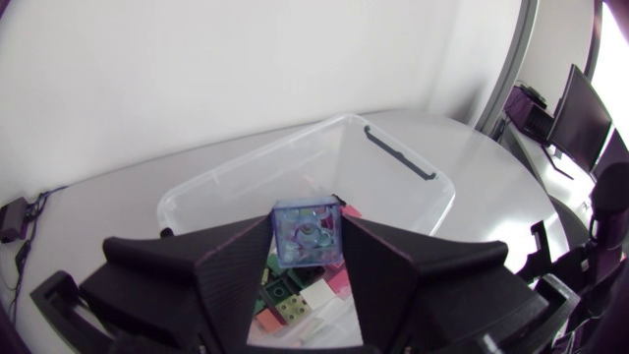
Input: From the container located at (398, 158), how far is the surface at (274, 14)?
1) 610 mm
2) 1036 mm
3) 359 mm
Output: 3
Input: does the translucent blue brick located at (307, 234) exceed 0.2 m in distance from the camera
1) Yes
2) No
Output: 2
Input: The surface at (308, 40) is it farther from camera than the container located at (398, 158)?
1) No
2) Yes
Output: 2
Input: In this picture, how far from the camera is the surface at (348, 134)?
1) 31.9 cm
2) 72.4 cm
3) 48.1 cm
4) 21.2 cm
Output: 1
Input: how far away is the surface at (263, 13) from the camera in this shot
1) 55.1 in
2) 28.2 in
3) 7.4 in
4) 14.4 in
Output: 4
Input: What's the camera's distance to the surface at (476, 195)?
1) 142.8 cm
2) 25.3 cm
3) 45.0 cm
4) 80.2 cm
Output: 3
